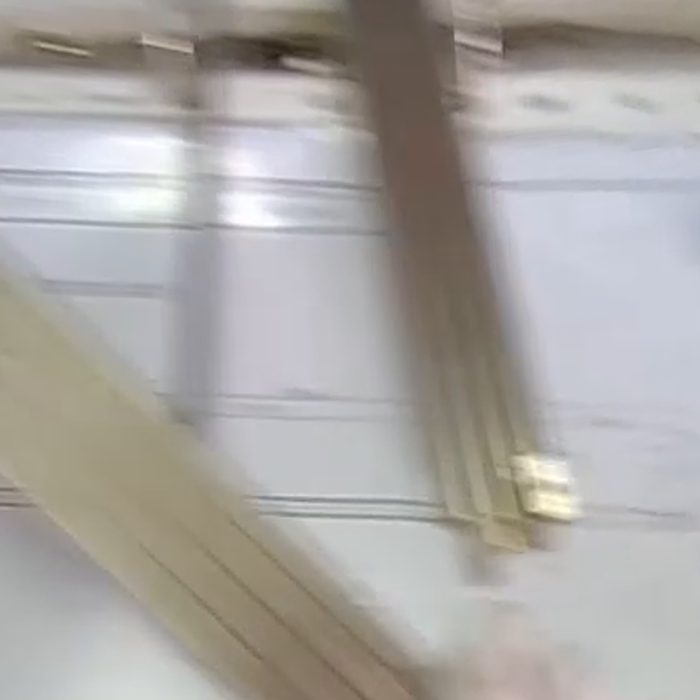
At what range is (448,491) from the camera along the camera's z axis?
0.786 ft

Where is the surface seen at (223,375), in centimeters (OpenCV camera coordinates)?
(-2.9, 0.6, 26.0)

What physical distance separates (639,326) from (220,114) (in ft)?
0.41

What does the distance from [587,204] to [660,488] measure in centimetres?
7.6

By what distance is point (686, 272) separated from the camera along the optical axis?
0.26 m

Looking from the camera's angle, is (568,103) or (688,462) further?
(568,103)

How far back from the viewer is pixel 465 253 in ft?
0.88

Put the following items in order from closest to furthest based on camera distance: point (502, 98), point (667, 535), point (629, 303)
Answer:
point (667, 535) → point (629, 303) → point (502, 98)

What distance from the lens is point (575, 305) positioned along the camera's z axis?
0.26 meters

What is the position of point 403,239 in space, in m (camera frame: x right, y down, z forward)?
(0.013, -0.028, 0.271)

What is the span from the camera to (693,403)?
0.25m

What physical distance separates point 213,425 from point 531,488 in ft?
0.24

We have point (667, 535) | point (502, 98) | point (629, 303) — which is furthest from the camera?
point (502, 98)

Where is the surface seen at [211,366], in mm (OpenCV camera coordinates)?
(-32, 4, 260)

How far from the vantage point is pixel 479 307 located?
261 millimetres

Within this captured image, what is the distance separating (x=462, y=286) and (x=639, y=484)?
0.211 feet

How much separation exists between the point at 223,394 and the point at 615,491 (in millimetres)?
93

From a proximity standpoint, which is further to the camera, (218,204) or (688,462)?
(218,204)

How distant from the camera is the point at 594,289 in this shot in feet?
0.86

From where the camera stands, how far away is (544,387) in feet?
0.83

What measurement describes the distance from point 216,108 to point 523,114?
81mm

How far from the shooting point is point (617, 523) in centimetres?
23.6
